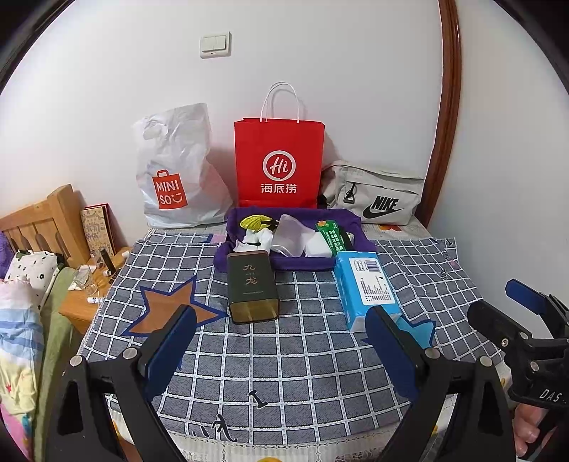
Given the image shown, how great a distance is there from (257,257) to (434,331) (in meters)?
0.380

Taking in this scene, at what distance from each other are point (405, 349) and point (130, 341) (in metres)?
0.400

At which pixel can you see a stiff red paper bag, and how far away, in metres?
(278,161), 0.537 metres

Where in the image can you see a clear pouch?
[291,235]

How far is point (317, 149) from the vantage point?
0.521m

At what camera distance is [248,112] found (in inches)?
21.58

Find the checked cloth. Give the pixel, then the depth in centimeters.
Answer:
(285, 359), 30.7 centimeters

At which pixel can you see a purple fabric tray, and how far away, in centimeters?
[355,235], 54.2 centimeters

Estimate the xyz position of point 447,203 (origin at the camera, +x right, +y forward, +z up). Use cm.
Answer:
(64.0, 65.1, 17.0)

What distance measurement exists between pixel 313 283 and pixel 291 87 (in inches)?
21.31

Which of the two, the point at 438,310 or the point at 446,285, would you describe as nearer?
the point at 438,310

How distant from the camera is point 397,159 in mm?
667

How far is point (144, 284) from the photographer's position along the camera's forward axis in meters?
0.394

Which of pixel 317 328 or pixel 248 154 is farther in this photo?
pixel 248 154

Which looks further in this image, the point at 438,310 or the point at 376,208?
the point at 376,208

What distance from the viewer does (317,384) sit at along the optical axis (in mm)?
274

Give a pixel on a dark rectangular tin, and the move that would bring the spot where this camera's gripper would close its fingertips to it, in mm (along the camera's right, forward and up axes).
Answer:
(252,286), offset (-46, 213, -28)

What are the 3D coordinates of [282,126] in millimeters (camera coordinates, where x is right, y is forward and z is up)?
(3, 482, 299)

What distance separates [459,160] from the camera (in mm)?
549

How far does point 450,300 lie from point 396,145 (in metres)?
0.541

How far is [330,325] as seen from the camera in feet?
1.186

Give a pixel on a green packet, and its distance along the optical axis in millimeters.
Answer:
[330, 235], 518 millimeters

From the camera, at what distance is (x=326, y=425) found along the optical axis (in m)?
0.220
